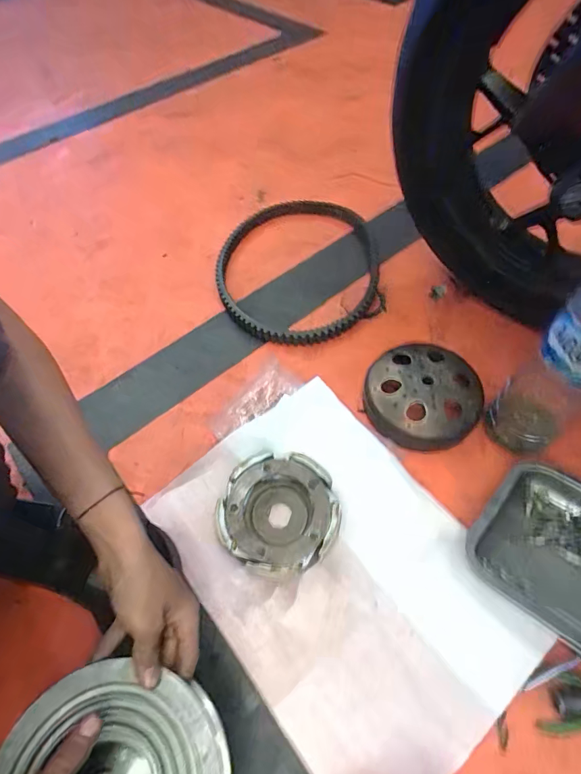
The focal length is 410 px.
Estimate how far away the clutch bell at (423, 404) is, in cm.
55.7
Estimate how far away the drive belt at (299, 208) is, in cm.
71.7
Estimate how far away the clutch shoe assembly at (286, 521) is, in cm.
48.6
